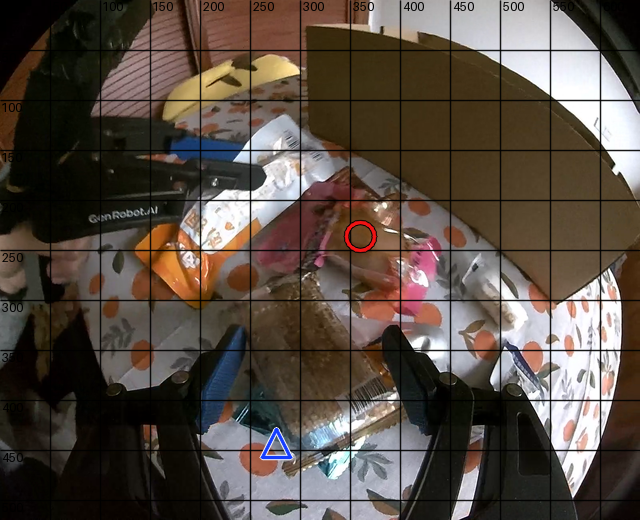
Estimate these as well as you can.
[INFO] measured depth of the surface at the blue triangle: 10.5 centimetres
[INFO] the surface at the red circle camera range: 13.2 centimetres
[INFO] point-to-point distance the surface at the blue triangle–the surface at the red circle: 12.2 centimetres
